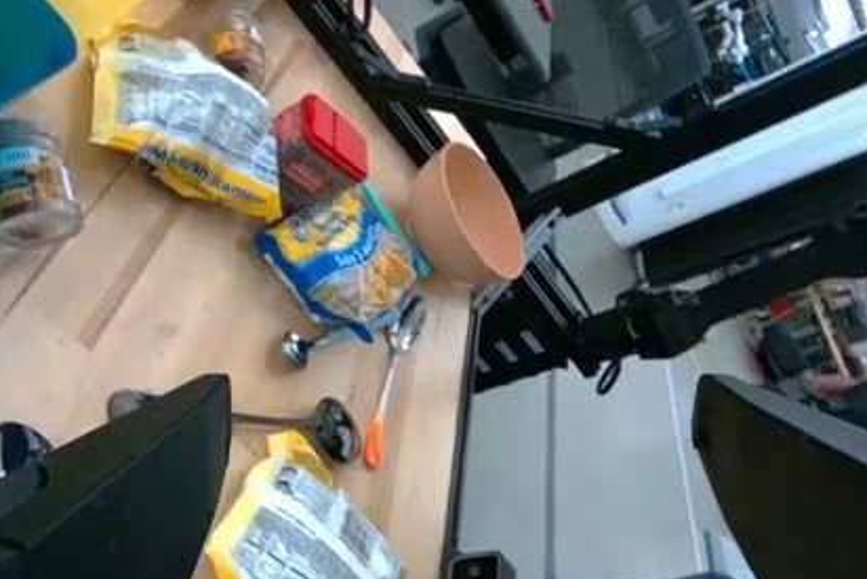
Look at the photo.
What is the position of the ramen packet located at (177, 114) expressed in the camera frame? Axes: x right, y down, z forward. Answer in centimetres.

[-13.7, -10.1, 41.0]

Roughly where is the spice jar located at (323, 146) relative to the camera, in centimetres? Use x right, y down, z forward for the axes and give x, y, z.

[-5.6, -9.4, 46.9]

